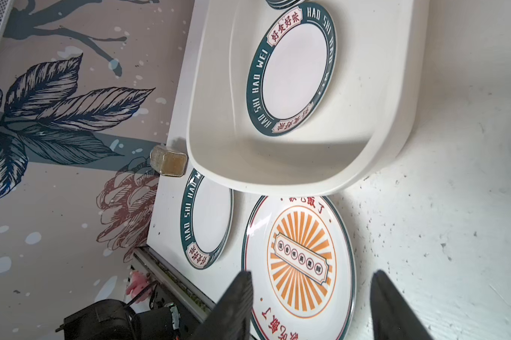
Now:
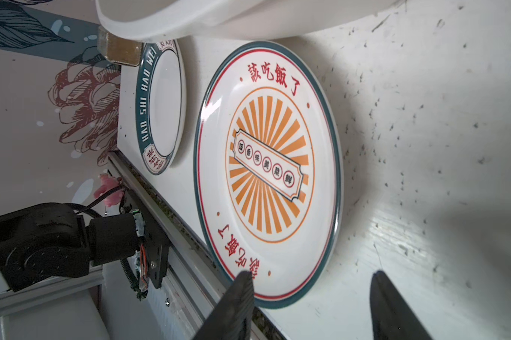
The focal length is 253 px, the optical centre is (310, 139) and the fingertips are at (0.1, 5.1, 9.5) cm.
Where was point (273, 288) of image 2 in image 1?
out of view
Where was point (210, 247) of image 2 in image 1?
[256, 328]
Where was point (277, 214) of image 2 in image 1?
[311, 295]
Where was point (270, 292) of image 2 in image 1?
out of view
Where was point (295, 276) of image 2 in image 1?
out of view
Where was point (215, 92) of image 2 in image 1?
[260, 207]
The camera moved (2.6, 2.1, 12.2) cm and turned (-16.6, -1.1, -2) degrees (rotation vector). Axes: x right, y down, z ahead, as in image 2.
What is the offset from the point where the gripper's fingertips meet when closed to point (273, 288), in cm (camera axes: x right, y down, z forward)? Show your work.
Same point in image 1: out of view, so can't triangulate
Depth ~ 17.4 cm
Right of the camera ~ -2.5 cm
Down from the camera ~ 9.6 cm
Offset = (right, down, depth) - fingertips = (-2.5, 9.6, 17.4) - (0.1, 5.1, 9.5) = (-2.6, 4.5, 7.9) cm
Is that point where the fingertips would close? no
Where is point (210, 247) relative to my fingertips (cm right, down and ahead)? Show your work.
Same point in image 1: (256, 328)
Lens distortion: small
Corrected for the turn = (256, 328) rotated by (16.6, 1.1, 2) degrees = (264, 230)
Shift in x = 264 - 210 = 54 px
Pixels from centre = 264 - 310 = -46 px
Depth = (focal length * move right - pixels from centre * move ahead) / shift = (253 * 2.6 - (-46) * 12.2) / 54 = (657.8 - (-561.2)) / 54 = 1219 / 54 = 22.6 cm
Right of the camera ~ -8.9 cm
Down from the camera ~ 9.0 cm
Offset = (right, down, depth) - fingertips = (-8.9, 9.0, 22.6) - (0.1, 5.1, 9.5) = (-9.0, 3.9, 13.1) cm
Is that point where the fingertips would close? no
